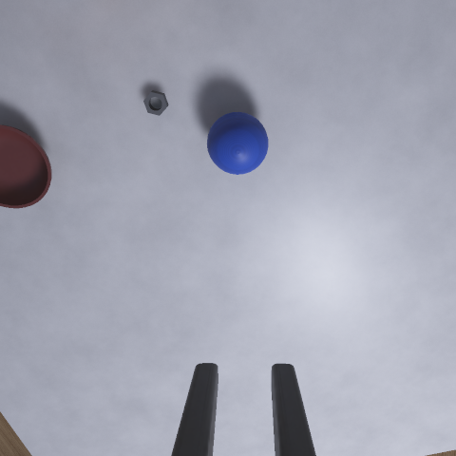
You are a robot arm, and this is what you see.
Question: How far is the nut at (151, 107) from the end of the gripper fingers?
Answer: About 32.6 cm.

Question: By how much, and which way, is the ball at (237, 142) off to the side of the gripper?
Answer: 0.8 cm left.

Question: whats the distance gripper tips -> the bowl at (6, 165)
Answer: About 39.2 cm.

